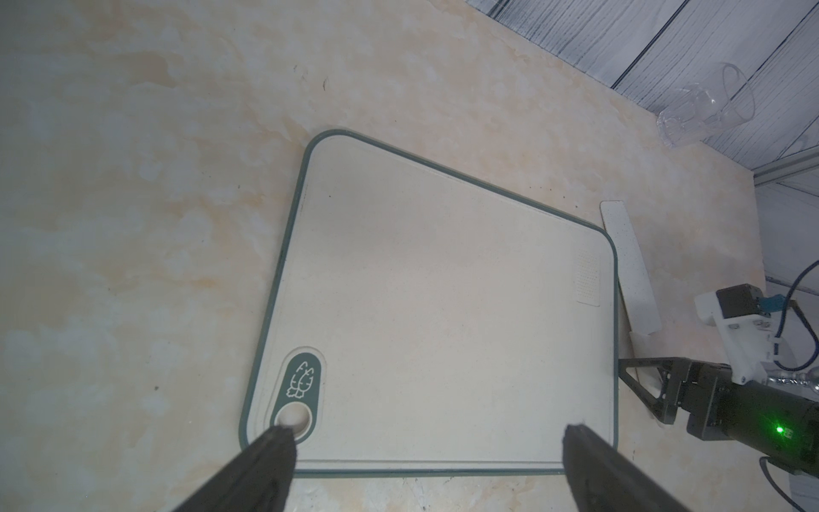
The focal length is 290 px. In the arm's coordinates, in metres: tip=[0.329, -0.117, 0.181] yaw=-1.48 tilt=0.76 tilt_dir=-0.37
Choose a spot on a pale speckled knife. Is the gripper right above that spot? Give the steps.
Pale speckled knife: pixel (629, 262)
Where the gripper would land: (338, 361)
Error right in the image ≈ 0.401 m
Error up in the image ≈ 0.106 m
Image right, in the arm's axes = (cos(yaw), sin(yaw)) = (cos(-1.48), sin(-1.48)) = (0.091, -0.996)
Image up, in the arm's axes = (-sin(yaw), cos(yaw)) = (0.996, 0.091)
Move = error right × image right + error up × image up = 0.401 × (0.091, -0.996) + 0.106 × (0.996, 0.091) = (0.142, -0.390) m
Target = tip + move = (0.329, -0.117) + (0.142, -0.390) = (0.471, -0.507) m
Distance to move = √(0.142² + (-0.390)²) = 0.415 m
Lined up (within 0.02 m)? 0.415 ≥ 0.02, so no
